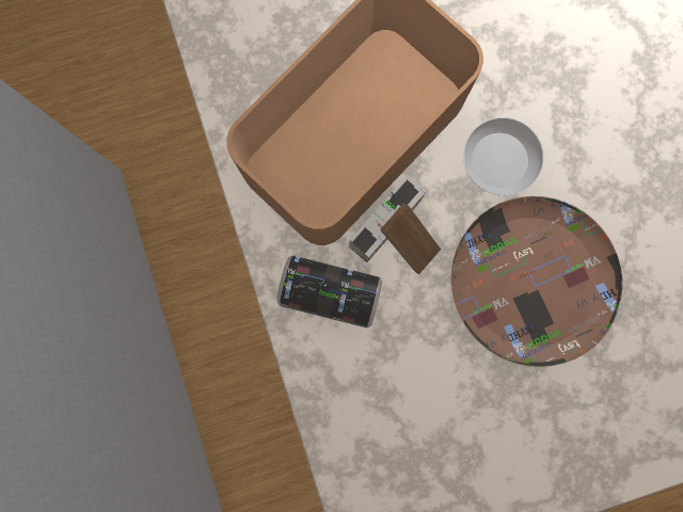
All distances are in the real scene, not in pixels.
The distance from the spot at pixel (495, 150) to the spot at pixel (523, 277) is 17.2 cm.
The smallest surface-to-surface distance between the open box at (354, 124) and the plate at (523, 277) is 11.3 cm.
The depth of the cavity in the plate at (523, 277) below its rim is 2.0 cm.
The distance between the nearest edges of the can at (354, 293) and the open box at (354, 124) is 2.5 cm.
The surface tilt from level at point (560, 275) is 0 deg.
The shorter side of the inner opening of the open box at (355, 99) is 15.6 cm.
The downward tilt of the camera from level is 83 deg.
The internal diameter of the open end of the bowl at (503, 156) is 10.1 cm.
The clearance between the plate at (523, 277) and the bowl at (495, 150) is 0.5 cm.
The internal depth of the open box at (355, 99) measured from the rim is 13.1 cm.
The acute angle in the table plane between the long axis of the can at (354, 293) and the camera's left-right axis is 14 deg.
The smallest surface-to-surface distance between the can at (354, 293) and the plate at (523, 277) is 8.8 cm.
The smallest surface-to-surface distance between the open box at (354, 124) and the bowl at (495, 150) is 3.1 cm.
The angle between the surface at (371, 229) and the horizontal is 0 deg.
